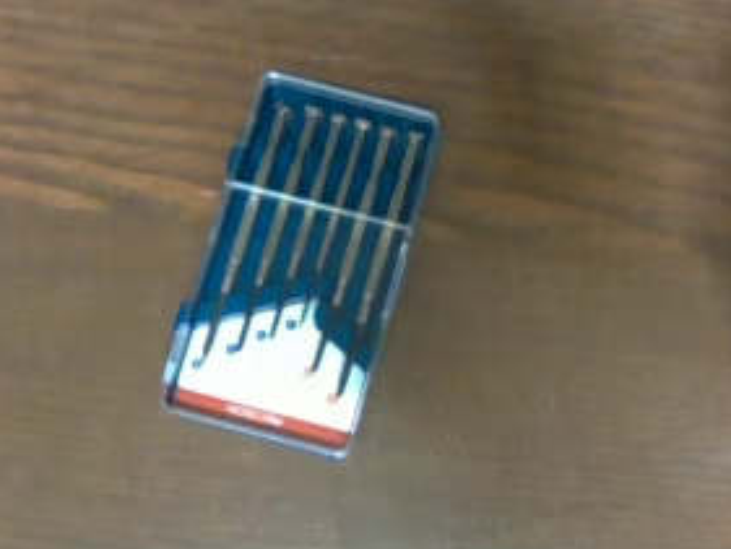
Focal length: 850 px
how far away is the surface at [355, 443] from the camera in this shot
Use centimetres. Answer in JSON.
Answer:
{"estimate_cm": 30.3}
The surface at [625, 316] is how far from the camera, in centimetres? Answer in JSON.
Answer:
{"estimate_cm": 31.0}
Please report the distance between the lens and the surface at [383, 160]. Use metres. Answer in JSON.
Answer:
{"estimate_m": 0.320}
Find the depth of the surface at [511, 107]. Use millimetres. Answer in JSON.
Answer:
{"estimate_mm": 332}
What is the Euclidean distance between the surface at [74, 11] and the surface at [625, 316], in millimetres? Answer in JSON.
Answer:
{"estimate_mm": 246}
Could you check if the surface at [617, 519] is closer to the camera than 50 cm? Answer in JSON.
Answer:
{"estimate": true}
